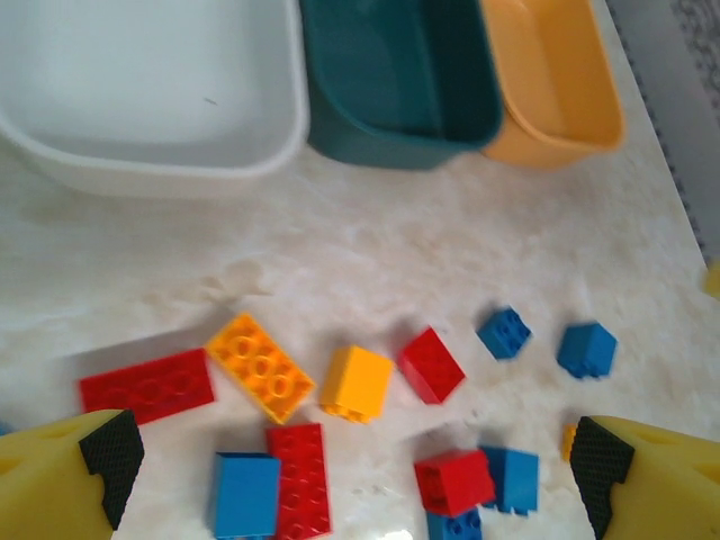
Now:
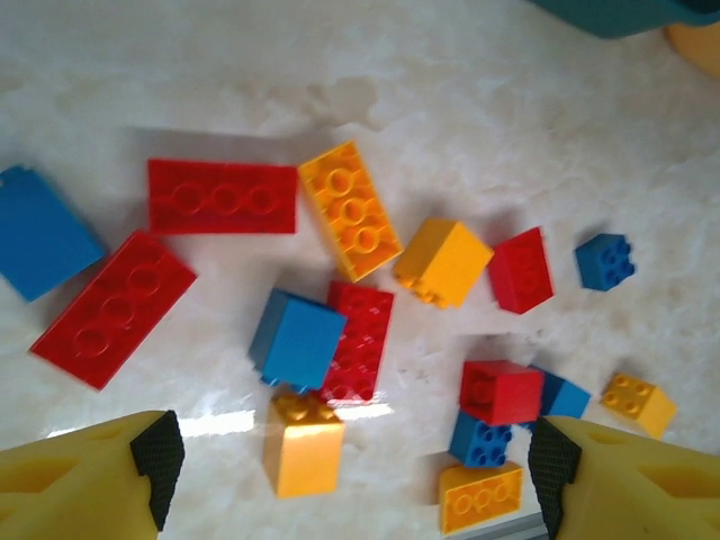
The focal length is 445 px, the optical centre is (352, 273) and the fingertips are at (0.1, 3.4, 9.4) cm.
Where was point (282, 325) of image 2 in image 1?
[224, 485]
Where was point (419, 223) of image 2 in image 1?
[328, 355]
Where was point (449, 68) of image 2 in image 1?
[314, 230]
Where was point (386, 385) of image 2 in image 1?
[345, 510]
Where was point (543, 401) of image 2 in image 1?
[494, 478]
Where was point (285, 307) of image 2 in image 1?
[223, 467]
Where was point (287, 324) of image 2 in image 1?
[227, 483]
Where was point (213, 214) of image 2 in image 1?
[140, 407]
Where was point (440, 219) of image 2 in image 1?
[341, 348]
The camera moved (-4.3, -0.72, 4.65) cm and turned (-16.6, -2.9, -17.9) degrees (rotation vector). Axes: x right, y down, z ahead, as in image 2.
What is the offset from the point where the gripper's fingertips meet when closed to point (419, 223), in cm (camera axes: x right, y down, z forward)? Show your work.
Same point in image 1: (328, 355)
Lens distortion: small
Without the rotation = (328, 355) rotated by (16.6, 2.9, 17.9) degrees = (347, 219)
Shift in x = 347 - 419 = -72 px
Pixels from centre = 347 - 352 = -5 px
Depth = (focal length · move right - pixels from centre · move ahead) / shift = (445 · (-4.3) - (-5) · 4.65) / (-72) = (-1913.5 - (-23.25)) / (-72) = -1890.25 / (-72) = 26.3 cm
Right of the camera = (x - centre x) · depth / focal length = (419 - 352) · 26.3 / 445 = 4.0 cm
Down from the camera = (y - centre y) · depth / focal length = (223 - 273) · 26.3 / 445 = -3.0 cm
Offset = (right, down, depth) - fingertips = (4.0, -3.0, 26.3) - (0.1, 3.4, 9.4) = (3.9, -6.4, 16.9) cm
Between the fingers? no
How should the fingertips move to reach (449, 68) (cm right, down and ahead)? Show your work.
Same point in image 1: (314, 230)
Lens distortion: small
Without the rotation = (314, 230) rotated by (16.6, 2.9, 17.9) degrees = (372, 88)
Shift in x = 372 - 449 = -77 px
Pixels from centre = 372 - 352 = 20 px
Depth = (focal length · move right - pixels from centre · move ahead) / shift = (445 · (-4.3) - 20 · 4.65) / (-77) = (-1913.5 - 93) / (-77) = -2006.5 / (-77) = 26.1 cm
Right of the camera ≈ 5.7 cm
Down from the camera ≈ -12.2 cm
Offset = (right, down, depth) - fingertips = (5.7, -12.2, 26.1) - (0.1, 3.4, 9.4) = (5.6, -15.6, 16.7) cm
Between the fingers? no
